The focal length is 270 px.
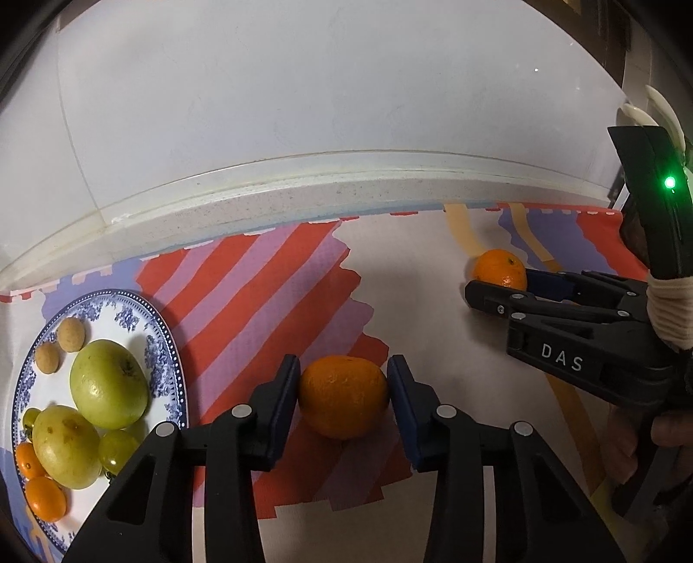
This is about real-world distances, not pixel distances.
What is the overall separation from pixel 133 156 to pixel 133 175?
0.68 inches

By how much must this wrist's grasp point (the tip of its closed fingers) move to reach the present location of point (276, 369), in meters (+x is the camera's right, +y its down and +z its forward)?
(-0.036, 0.006, 0.006)

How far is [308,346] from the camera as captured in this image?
14.7 centimetres

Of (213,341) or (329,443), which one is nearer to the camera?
(329,443)

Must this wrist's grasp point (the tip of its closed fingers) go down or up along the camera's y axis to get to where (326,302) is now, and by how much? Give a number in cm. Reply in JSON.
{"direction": "up", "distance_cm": 3.0}

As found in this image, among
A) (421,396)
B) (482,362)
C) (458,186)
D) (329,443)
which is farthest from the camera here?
(458,186)

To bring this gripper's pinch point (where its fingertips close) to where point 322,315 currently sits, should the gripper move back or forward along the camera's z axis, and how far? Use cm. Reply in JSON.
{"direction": "forward", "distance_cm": 3.0}

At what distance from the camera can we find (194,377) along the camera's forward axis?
0.130 meters

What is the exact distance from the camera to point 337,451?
11.1cm

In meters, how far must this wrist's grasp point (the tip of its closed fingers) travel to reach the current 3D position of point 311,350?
0.023

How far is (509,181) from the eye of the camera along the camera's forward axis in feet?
0.715

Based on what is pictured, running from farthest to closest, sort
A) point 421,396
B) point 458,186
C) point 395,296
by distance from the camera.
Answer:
point 458,186 → point 395,296 → point 421,396

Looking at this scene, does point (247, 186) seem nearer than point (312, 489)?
No

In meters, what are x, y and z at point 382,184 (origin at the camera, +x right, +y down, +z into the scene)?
(0.031, -0.087, 0.197)

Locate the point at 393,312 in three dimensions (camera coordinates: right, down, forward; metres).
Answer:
(0.031, 0.011, 0.163)

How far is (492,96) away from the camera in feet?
0.509

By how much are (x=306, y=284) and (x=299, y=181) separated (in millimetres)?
79

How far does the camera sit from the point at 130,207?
0.523 feet

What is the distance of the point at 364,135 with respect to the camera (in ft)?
0.579

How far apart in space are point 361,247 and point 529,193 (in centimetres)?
21.6

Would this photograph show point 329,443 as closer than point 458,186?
Yes

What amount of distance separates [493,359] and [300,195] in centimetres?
17.5

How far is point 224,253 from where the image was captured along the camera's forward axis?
185 mm

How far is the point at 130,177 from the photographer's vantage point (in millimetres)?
143

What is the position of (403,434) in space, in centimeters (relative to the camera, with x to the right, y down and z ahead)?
(2.1, 4.8, 8.1)

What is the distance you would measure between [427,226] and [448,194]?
42mm

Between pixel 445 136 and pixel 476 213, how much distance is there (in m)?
0.081
